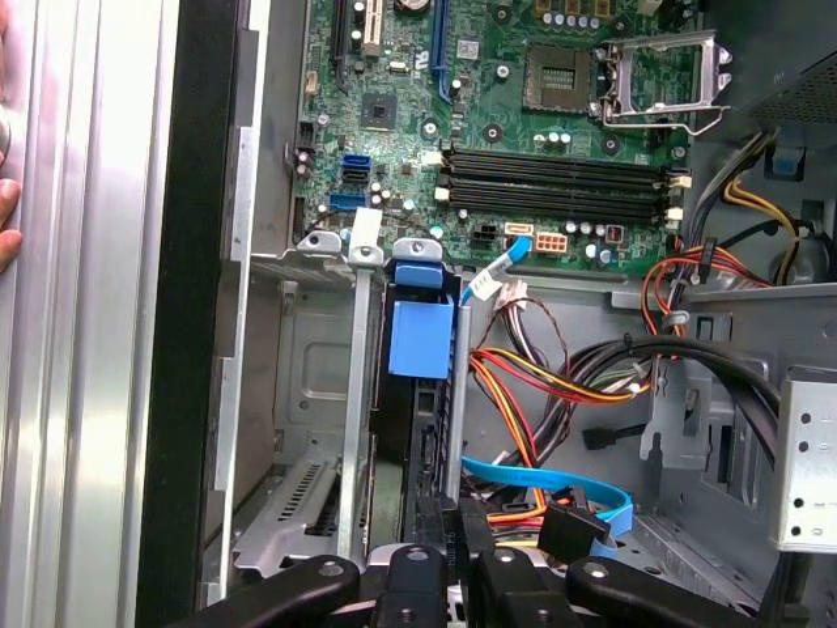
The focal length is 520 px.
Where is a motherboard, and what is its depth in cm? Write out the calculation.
Position in the image: (449, 111)
Opposite edges: (300, 116), (688, 139)
Apparent size = sqrt((688 - 300)^2 + (139 - 116)^2) = 389 px
Real size: about 24.6 cm
Depth = focal length * real size / apparent size = 520 * 24.6 / 389 = 32.9 cm
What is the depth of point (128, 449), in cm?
34.0
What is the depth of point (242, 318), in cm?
17.2
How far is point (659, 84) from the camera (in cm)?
32.7
